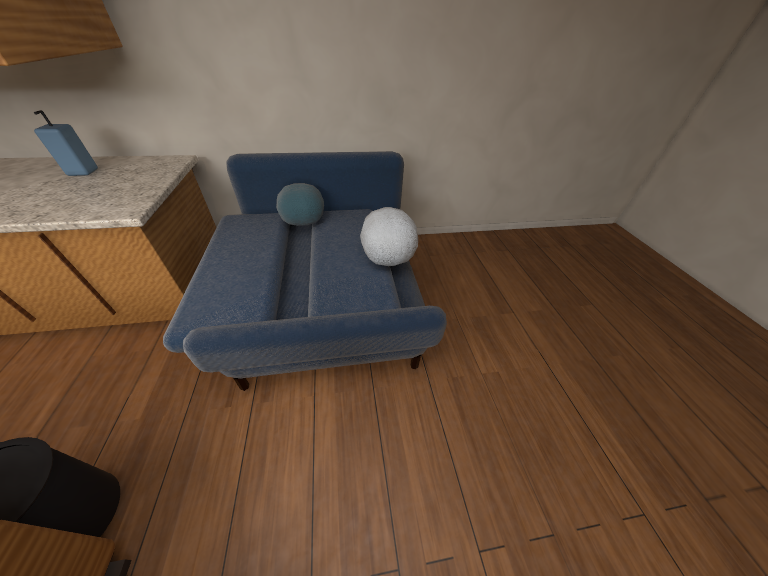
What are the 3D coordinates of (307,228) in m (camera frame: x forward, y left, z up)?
(2.403, 0.648, 0.504)

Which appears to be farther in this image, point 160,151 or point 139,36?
point 160,151

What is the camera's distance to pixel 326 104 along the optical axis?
2.30 meters

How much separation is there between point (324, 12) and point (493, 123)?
5.264 ft

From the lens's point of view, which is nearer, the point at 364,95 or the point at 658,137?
the point at 364,95

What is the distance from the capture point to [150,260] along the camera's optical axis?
181.7cm

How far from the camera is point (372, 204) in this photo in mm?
2424

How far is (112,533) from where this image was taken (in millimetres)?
1345

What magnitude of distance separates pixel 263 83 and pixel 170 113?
75.9cm

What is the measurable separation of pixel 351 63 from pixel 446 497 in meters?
2.93

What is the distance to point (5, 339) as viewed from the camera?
208.7 cm

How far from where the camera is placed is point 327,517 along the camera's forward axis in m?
1.42

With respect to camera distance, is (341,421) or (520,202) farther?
(520,202)

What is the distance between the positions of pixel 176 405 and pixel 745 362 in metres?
4.11

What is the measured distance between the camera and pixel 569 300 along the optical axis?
2.60 m

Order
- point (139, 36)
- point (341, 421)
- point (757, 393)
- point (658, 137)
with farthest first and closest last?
1. point (658, 137)
2. point (757, 393)
3. point (139, 36)
4. point (341, 421)

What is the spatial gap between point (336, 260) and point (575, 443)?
6.123 feet

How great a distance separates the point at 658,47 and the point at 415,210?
2405 millimetres

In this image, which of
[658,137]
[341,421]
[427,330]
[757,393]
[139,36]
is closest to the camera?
[427,330]

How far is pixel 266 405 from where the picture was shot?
5.933ft

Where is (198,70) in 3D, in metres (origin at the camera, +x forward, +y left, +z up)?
(2.036, 1.332, 1.562)

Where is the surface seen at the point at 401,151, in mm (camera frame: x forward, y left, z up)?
(2645, -163, 1273)

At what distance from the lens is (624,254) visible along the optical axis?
124.84 inches
